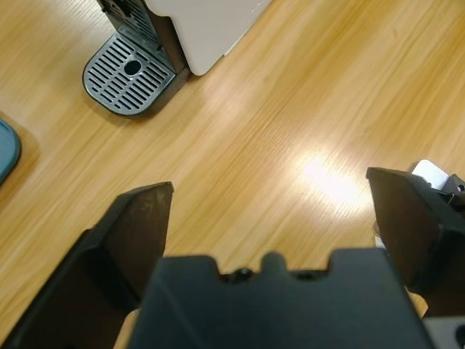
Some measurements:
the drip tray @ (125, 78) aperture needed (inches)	3.3
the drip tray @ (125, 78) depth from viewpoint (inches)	10.9
